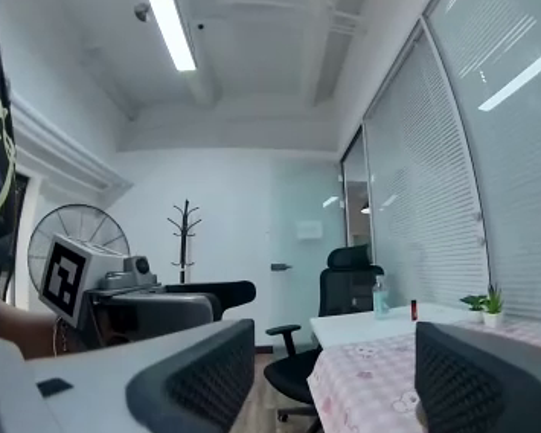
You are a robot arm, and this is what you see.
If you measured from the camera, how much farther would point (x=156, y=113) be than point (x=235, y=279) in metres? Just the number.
0.8
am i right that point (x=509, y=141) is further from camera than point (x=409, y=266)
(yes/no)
No
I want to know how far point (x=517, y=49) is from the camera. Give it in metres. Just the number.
0.4
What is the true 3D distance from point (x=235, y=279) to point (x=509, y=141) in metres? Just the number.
2.6
